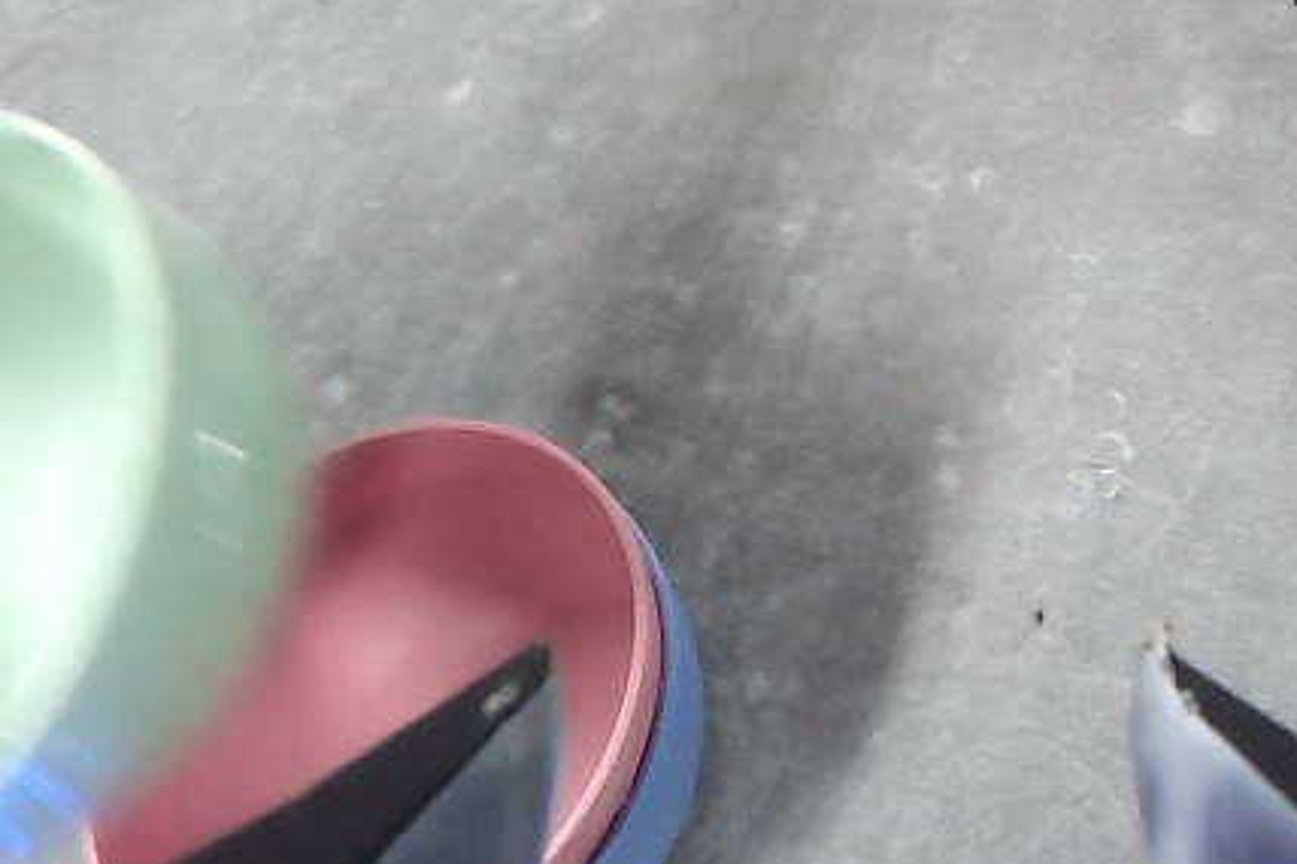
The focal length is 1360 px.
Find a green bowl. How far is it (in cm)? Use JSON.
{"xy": [80, 459], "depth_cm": 32.4}
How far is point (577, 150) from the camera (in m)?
0.538
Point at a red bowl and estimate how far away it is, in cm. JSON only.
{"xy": [471, 544], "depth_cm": 39.0}
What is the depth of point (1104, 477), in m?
0.395
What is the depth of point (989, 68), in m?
0.491
